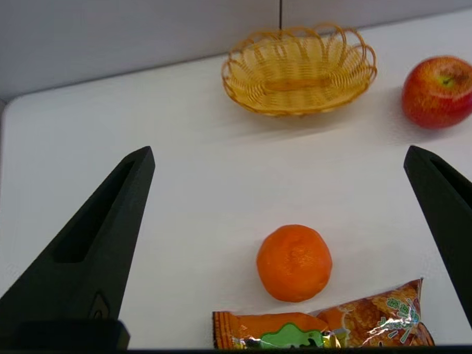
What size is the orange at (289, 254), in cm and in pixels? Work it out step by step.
True size ≈ 7.0 cm
Edge pixels: (277, 230), (311, 297)
Apparent size = sqrt((311 - 277)^2 + (297 - 230)^2) = 75 px
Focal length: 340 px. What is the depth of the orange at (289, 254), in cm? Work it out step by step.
Distance = focal length * true size / apparent size = 340 * 7.0 / 75 = 31.7 cm
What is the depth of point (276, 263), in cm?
31.2
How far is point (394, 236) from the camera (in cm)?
38.2
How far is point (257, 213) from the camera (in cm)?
40.0
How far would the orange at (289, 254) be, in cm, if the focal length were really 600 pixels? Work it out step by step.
Distance = focal length * true size / apparent size = 600 * 7.0 / 75 = 56.0 cm
